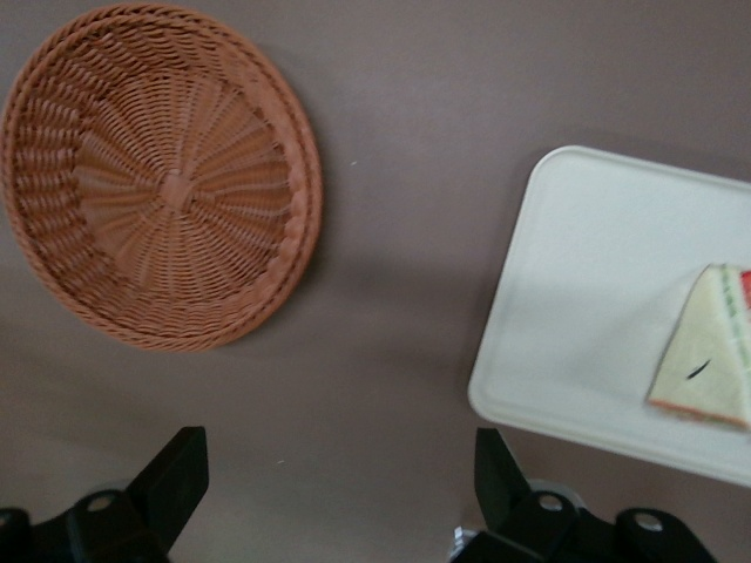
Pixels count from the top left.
Operator: How far must I translate sideways so my jaws align with the tray seen at column 575, row 305? A rough figure will do.
Robot: 20 cm to the right
Operator: Relative to where the hand is now, is the pale triangle seen at column 708, row 352 left or right?
Robot: right
Operator: How far must the end effector move forward until its tips are level with the pale triangle seen at column 708, row 352? A rough figure will do.
Robot: ~24 cm
Operator: What's the approach distance from the fingertips to the tray seen at column 575, row 305? A rough figure will do.
Robot: ~26 cm
